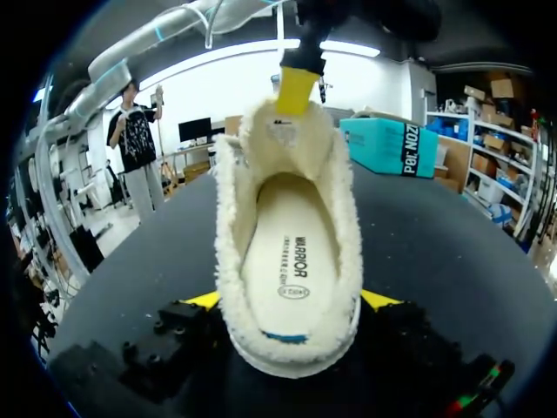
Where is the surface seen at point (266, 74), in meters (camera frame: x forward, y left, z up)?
(2.577, 0.444, 2.796)

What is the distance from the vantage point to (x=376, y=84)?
277.1cm

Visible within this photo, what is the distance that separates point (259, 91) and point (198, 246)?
3578mm

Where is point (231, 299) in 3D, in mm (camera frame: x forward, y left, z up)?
(70, 25, -32)

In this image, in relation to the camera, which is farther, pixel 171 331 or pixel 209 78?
pixel 209 78

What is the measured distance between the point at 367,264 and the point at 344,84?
3987 millimetres

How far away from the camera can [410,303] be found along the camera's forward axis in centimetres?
6.7

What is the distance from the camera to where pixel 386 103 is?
2975mm

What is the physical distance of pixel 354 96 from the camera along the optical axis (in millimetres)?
2901

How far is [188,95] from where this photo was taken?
253.7 cm

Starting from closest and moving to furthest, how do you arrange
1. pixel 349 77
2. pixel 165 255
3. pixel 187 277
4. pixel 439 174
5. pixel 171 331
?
pixel 171 331, pixel 187 277, pixel 165 255, pixel 439 174, pixel 349 77

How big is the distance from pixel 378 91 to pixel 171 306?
14.659 feet

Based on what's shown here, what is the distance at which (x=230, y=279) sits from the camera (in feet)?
0.246

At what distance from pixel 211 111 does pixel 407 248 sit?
378.0 cm

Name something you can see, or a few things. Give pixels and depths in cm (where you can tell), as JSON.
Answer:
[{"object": "tongue", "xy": [283, 144]}, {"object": "pale insole", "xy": [286, 262], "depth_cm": 9.8}]

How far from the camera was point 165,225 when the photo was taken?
0.225 metres

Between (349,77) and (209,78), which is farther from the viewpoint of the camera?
(349,77)

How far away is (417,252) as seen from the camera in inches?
6.16
